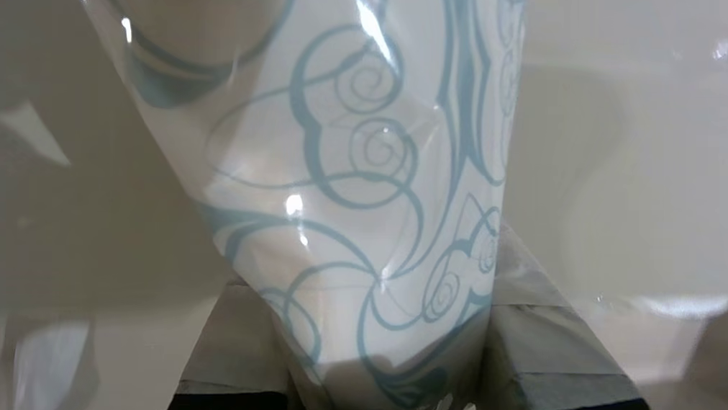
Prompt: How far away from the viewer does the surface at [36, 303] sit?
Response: ~36 centimeters

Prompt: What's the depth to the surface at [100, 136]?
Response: ~34 centimeters

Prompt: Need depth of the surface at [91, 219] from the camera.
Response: ~36 centimeters

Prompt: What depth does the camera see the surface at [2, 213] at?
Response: ~33 centimeters

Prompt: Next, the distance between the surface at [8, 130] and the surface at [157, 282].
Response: ~16 centimeters

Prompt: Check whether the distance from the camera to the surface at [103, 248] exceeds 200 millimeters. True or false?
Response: true

